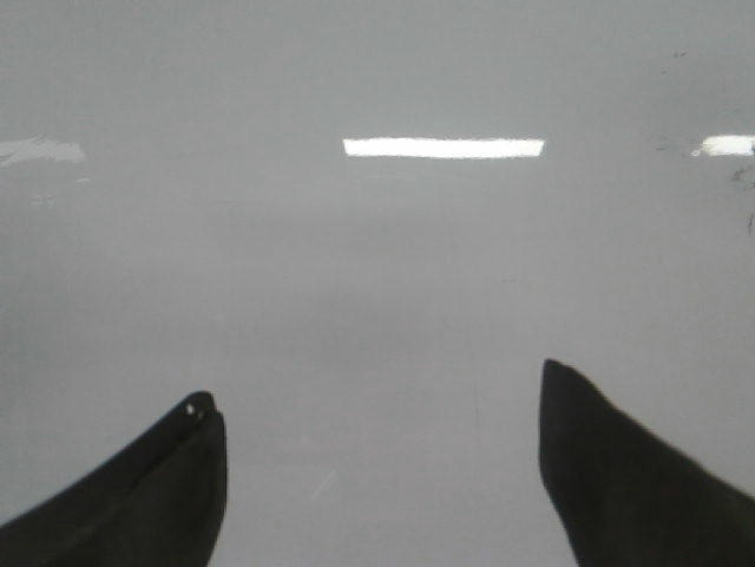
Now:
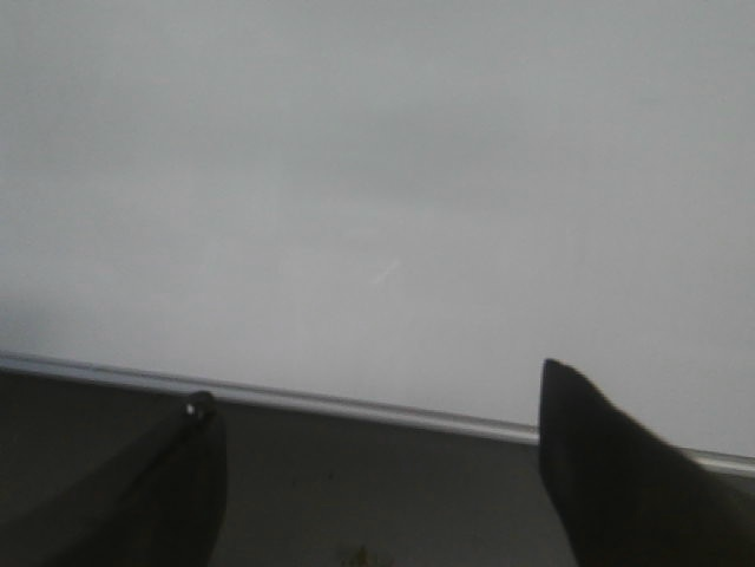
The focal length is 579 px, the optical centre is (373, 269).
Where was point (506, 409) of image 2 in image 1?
out of view
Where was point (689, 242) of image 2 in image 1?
hidden
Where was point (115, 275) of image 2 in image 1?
[34, 486]
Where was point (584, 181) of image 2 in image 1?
[462, 355]
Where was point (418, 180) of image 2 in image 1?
[325, 364]
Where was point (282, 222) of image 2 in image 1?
hidden
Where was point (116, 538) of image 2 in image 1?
on the gripper
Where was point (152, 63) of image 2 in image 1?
[93, 282]
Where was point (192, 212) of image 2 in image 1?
[118, 412]
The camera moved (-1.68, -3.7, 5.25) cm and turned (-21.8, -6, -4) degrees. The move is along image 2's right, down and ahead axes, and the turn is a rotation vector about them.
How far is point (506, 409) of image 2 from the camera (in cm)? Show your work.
Match in image 1: out of view, so can't triangulate
Depth: about 43.1 cm
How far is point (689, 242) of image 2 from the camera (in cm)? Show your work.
Match in image 1: hidden, so can't triangulate
Depth: about 34.4 cm
